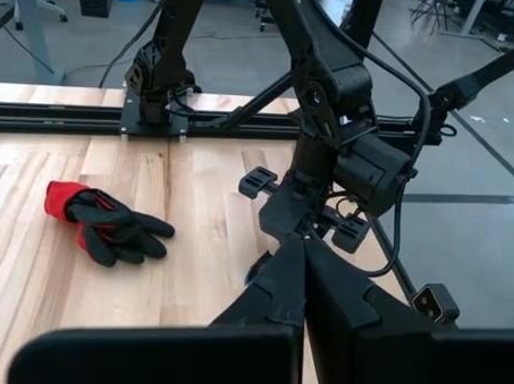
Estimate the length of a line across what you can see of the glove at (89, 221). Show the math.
Physical size ≈ 17.7 cm
Edges: (45, 199), (161, 257)
Size in pixels = sqrt((161 - 45)^2 + (257 - 199)^2) = 130 px
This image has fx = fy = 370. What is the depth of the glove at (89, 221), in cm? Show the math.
Distance = focal length * physical size / size in pixels = 370 * 17.7 / 130 = 50.4 cm
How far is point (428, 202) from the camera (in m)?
2.099
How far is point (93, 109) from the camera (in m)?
0.723
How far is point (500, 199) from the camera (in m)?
2.238
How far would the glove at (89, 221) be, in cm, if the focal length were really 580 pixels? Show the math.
Distance = focal length * physical size / size in pixels = 580 * 17.7 / 130 = 79.0 cm
